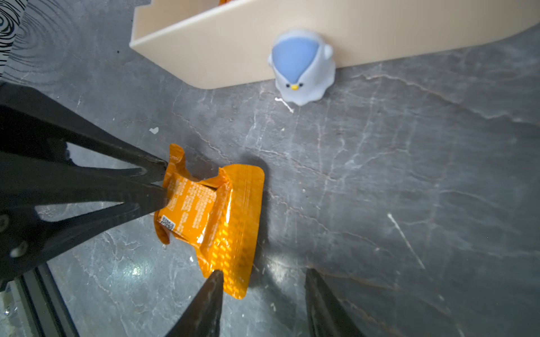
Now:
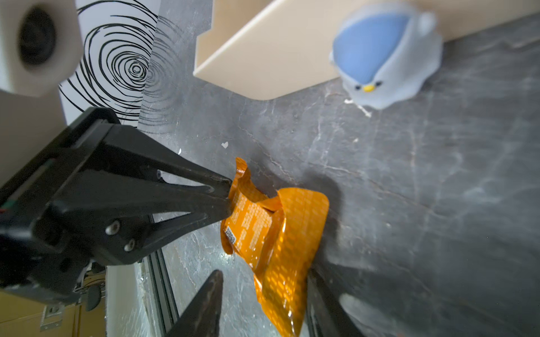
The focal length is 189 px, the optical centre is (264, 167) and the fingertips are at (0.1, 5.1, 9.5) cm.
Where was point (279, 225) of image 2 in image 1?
[222, 199]
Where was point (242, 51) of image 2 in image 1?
[191, 39]
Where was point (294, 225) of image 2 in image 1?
[239, 193]
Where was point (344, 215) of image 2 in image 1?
[274, 187]
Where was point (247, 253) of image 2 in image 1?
[191, 233]
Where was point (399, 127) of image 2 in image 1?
[311, 121]
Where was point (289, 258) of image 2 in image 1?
[236, 223]
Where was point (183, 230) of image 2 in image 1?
[105, 225]
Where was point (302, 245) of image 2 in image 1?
[247, 209]
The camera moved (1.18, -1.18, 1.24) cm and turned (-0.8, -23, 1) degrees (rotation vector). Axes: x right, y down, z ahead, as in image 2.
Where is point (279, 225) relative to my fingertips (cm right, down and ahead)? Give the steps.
Match in image 1: (222, 199)
Lens distortion: small
With the camera's turn undone = (222, 199) rotated by (0.8, 23, -1) degrees = (299, 196)
Parallax in y = 196 - 225 = -29 px
Pixels from centre = 196 - 167 = 29 px
Depth = (focal length * move down - pixels from centre * move ahead) / parallax = (189 * (-1.18) - 29 * 1.24) / (-29) = (-223.02 - 35.96) / (-29) = -258.98 / (-29) = 8.9 cm
Right of the camera ≈ 0.7 cm
Down from the camera ≈ 2.5 cm
Offset = (right, down, depth) - fingertips = (0.7, 2.5, 8.9) - (0.1, 5.1, 9.5) = (0.6, -2.6, -0.6) cm
Would closing now pinch that exact spot? no
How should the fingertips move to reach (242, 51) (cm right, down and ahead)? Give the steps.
Match in image 1: (191, 39)
Lens distortion: small
With the camera's turn undone = (191, 39) rotated by (0.8, 23, -1) degrees = (268, 45)
Parallax in x = 268 - 242 = 26 px
Pixels from centre = 268 - 264 = 4 px
Depth = (focal length * move right - pixels from centre * move ahead) / parallax = (189 * 1.18 - 4 * 1.24) / 26 = (223.02 - 4.96) / 26 = 218.06 / 26 = 8.4 cm
Right of the camera ≈ -1.0 cm
Down from the camera ≈ -4.8 cm
Offset = (right, down, depth) - fingertips = (-1.0, -4.8, 8.4) - (0.1, 5.1, 9.5) = (-1.1, -9.9, -1.1) cm
Would closing now pinch that exact spot? no
